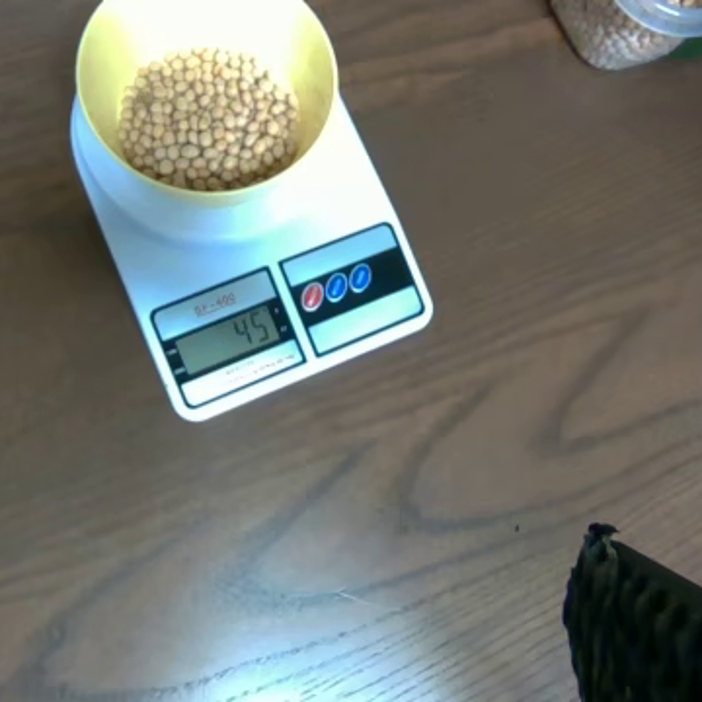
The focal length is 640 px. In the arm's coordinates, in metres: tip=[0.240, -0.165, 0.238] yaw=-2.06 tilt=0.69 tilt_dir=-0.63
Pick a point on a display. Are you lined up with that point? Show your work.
Display: at (246, 332)
Going straight down, the gripper lands at: (223, 517)
Gap right in the picture: about 0.009 m
Gap up in the picture: about 0.094 m
Picture right, in the arm's axes = (cos(yaw), sin(yaw)) = (cos(-2.06), sin(-2.06)) = (-0.470, -0.883)
Picture up, in the arm's axes = (-sin(yaw), cos(yaw)) = (0.883, -0.470)
Move = gap right * picture right + gap up * picture up = 0.009 * (-0.470, -0.883) + 0.094 * (0.883, -0.470) = (0.079, -0.052) m
Goal = tip + move = (0.240, -0.165) + (0.079, -0.052) = (0.319, -0.217) m
Length of the move = sqrt(0.079^2 + (-0.052)^2) = 0.095 m
Lined up (within 0.02 m)? 0.095 >= 0.02, so no
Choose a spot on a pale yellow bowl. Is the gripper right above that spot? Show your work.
Pale yellow bowl: at (256, 32)
Going straight down, the gripper lands at: (223, 517)
Gap right in the picture: about 0.007 m
Gap up in the picture: about 0.242 m
Picture right, in the arm's axes = (cos(yaw), sin(yaw)) = (cos(-2.06), sin(-2.06)) = (-0.470, -0.883)
Picture up, in the arm's axes = (-sin(yaw), cos(yaw)) = (0.883, -0.470)
Move = gap right * picture right + gap up * picture up = 0.007 * (-0.470, -0.883) + 0.242 * (0.883, -0.470) = (0.210, -0.120) m
Goal = tip + move = (0.240, -0.165) + (0.210, -0.120) = (0.450, -0.285) m
Length of the move = sqrt(0.210^2 + (-0.120)^2) = 0.242 m
Lined up (within 0.02 m)? 0.242 >= 0.02, so no
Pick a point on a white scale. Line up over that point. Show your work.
White scale: at (272, 281)
Going straight down, the gripper lands at: (223, 517)
Gap right in the picture: about 0.021 m
Gap up in the picture: about 0.122 m
Picture right, in the arm's axes = (cos(yaw), sin(yaw)) = (cos(-2.06), sin(-2.06)) = (-0.470, -0.883)
Picture up, in the arm's axes = (-sin(yaw), cos(yaw)) = (0.883, -0.470)
Move = gap right * picture right + gap up * picture up = 0.021 * (-0.470, -0.883) + 0.122 * (0.883, -0.470) = (0.098, -0.076) m
Goal = tip + move = (0.240, -0.165) + (0.098, -0.076) = (0.338, -0.241) m
Length of the move = sqrt(0.098^2 + (-0.076)^2) = 0.124 m
Lined up before the move (within 0.02 m)? 0.124 >= 0.02, so no
